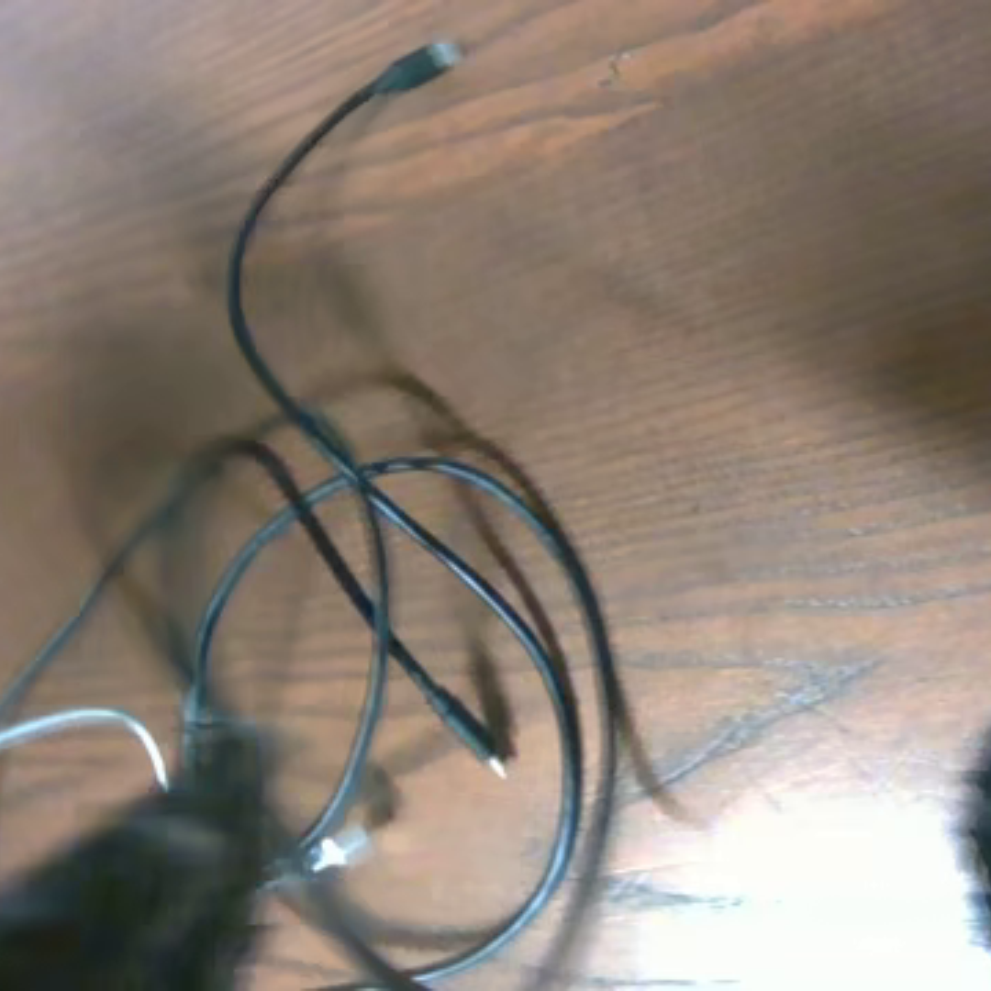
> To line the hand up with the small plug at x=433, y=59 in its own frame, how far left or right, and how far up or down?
left 6.3 centimetres / up 8.0 centimetres
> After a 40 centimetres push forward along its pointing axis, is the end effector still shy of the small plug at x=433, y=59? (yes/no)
no
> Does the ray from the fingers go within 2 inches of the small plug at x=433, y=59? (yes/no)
no
